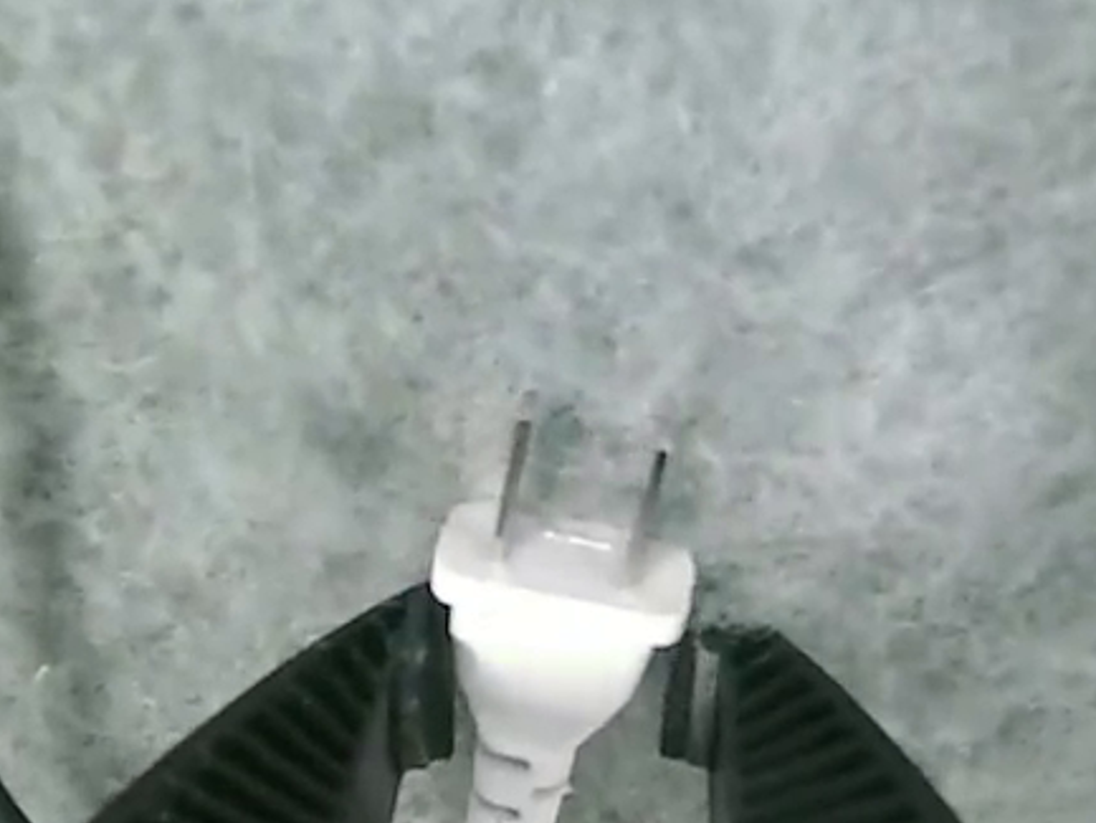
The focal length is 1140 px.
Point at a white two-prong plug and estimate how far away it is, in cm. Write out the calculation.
Position in the image: (565, 606)
Endpoints: (434, 562), (634, 691)
Apparent span = √((634 − 434)² + (691 − 562)²) = 238 px
Actual span ≈ 2.3 cm
Distance from the camera = focal length × actual span / apparent span = 1140 × 2.3 / 238 = 11.0 cm
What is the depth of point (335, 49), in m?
0.095
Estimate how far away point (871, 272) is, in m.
0.103
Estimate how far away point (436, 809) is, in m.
0.133
